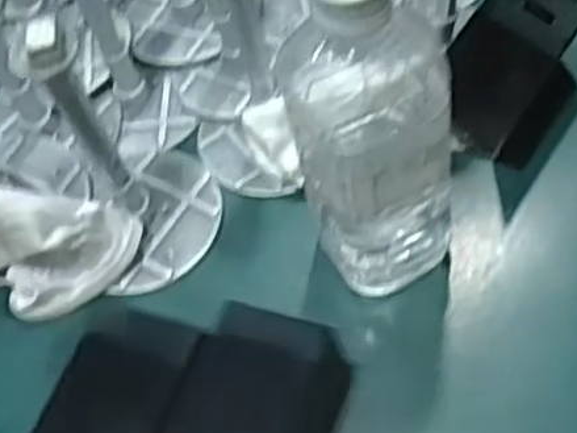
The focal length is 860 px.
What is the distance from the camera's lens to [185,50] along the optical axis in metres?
0.569

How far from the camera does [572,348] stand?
1.414 feet

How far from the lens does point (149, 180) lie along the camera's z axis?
518 millimetres

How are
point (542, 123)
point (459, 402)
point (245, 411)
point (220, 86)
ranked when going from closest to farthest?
point (245, 411) < point (459, 402) < point (542, 123) < point (220, 86)

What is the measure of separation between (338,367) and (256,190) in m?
0.140

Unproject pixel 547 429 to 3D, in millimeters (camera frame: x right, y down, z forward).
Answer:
(128, 106, 415)

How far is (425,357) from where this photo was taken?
441mm

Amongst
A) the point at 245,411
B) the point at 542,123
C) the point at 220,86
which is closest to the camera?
the point at 245,411

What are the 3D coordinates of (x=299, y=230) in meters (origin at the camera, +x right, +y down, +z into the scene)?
(0.006, 0.008, 0.485)

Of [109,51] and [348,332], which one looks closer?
[348,332]

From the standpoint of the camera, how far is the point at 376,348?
446 mm

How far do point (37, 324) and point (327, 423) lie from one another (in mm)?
174

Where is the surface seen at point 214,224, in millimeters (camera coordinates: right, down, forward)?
(-42, 5, 501)

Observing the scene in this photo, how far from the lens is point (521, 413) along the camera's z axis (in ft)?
1.381

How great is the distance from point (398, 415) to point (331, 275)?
0.282 feet

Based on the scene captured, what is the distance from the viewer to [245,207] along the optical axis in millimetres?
502

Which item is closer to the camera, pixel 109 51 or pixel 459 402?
pixel 459 402

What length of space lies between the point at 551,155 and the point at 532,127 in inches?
0.83

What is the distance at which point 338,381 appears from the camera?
415 mm

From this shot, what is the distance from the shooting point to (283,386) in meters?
0.376

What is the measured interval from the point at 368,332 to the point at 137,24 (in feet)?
0.933

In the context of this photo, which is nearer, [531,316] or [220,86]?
[531,316]
